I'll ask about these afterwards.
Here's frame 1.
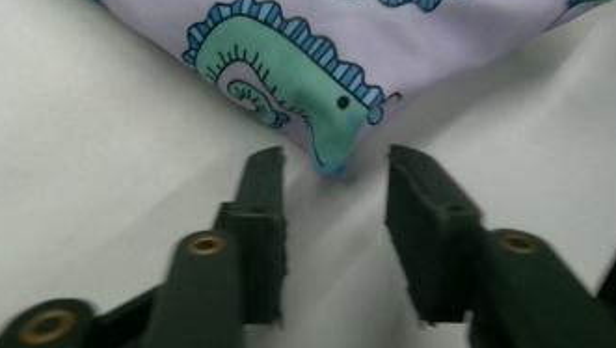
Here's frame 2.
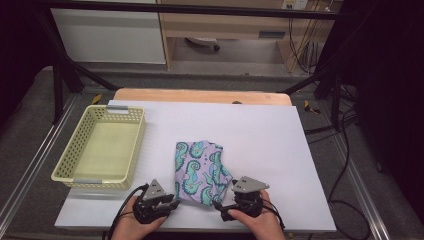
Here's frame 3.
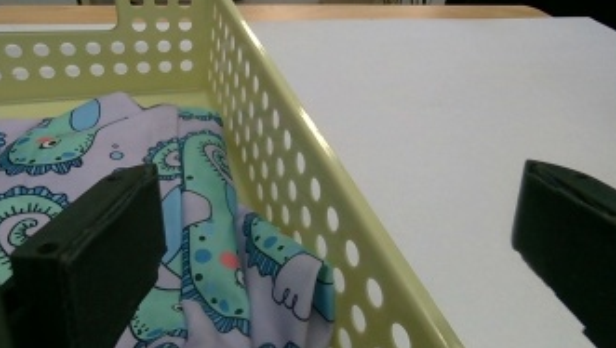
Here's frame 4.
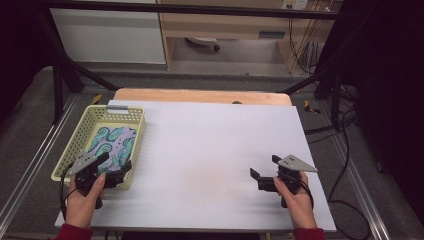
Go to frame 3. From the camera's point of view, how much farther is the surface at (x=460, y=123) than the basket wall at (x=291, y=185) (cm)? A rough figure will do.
16 cm
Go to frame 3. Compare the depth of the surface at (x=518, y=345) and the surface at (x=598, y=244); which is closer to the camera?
the surface at (x=598, y=244)
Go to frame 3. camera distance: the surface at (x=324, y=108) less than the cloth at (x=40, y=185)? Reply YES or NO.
NO
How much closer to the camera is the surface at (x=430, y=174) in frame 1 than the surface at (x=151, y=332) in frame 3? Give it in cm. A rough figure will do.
5 cm
